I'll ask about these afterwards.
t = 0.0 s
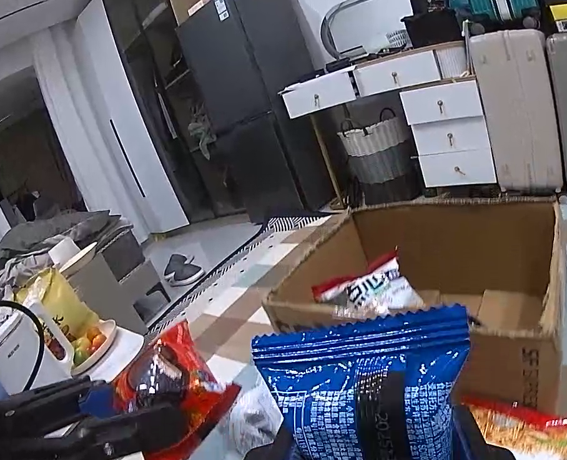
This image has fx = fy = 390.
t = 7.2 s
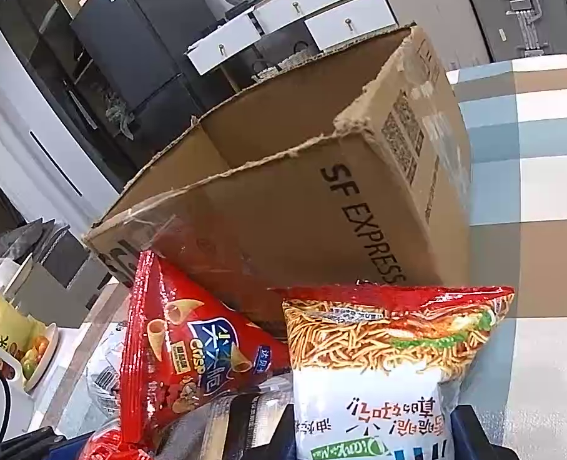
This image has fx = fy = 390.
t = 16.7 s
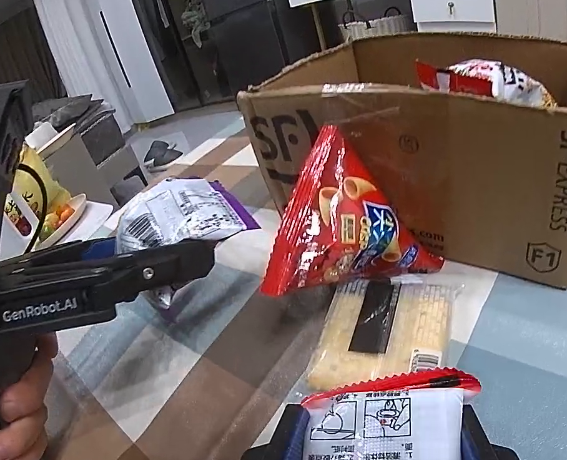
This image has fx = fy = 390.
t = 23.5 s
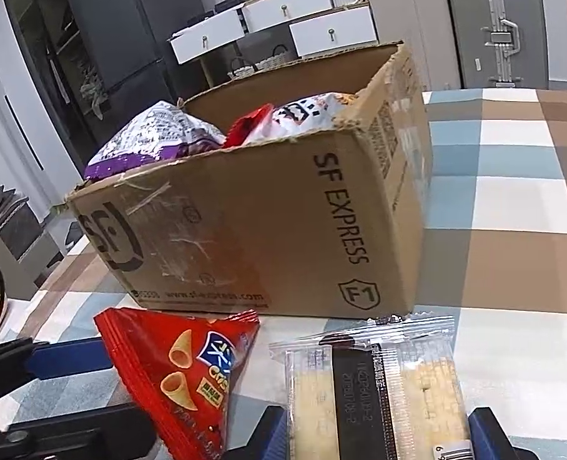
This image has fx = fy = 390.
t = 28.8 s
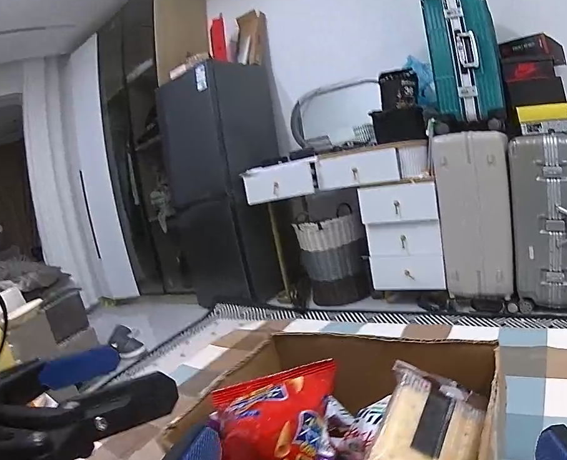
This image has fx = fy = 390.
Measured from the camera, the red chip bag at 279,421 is 20 centimeters away.
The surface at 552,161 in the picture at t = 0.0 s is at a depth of 132 centimeters.
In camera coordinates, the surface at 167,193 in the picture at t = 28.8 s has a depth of 268 centimeters.
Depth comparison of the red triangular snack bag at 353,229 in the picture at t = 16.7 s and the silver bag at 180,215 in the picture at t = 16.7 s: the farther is the silver bag.
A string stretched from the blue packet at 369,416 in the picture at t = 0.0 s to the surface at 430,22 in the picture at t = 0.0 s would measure 180 centimeters.
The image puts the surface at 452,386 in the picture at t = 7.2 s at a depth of 9 centimeters.
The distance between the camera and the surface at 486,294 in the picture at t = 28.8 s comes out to 149 centimeters.
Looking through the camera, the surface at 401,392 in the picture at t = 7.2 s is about 9 centimeters away.
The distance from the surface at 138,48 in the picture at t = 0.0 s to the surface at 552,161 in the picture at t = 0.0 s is 297 centimeters.
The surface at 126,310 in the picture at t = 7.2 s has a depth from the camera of 40 centimeters.
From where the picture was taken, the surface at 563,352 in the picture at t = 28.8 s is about 34 centimeters away.
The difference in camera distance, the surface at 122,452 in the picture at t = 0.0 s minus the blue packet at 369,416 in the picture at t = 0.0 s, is 8 centimeters.
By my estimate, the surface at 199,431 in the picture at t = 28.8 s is 10 centimeters from the camera.
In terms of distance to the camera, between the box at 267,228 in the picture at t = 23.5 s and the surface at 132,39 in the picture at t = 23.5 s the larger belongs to the surface at 132,39 in the picture at t = 23.5 s.
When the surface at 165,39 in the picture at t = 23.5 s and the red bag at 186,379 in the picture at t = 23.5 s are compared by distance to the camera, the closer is the red bag at 186,379 in the picture at t = 23.5 s.
